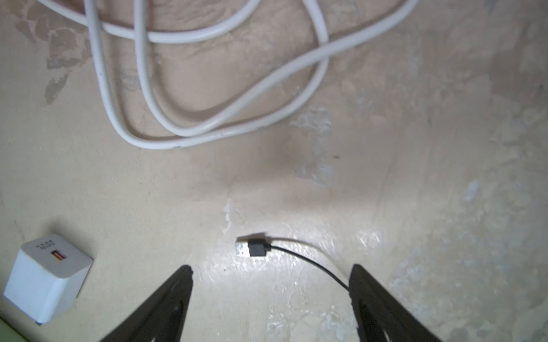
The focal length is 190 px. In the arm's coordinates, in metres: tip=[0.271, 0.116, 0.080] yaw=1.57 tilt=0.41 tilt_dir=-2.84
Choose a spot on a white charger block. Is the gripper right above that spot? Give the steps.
White charger block: at (50, 268)
Going straight down, the gripper lands at: (282, 227)
Gap right in the image: about -0.200 m
Gap up in the image: about -0.037 m
Image right, in the arm's axes = (cos(yaw), sin(yaw)) = (cos(1.57), sin(1.57)) = (0.001, 1.000)
Image up, in the arm's axes = (-sin(yaw), cos(yaw)) = (-1.000, 0.001)
Move = gap right * image right + gap up * image up = -0.200 * (0.001, 1.000) + (-0.037) * (-1.000, 0.001) = (0.037, -0.200) m
Goal = tip + move = (0.271, 0.116) + (0.037, -0.200) = (0.308, -0.084) m
Length of the move = sqrt(0.037^2 + (-0.200)^2) = 0.203 m
Lined up (within 0.02 m)? 0.203 >= 0.02, so no
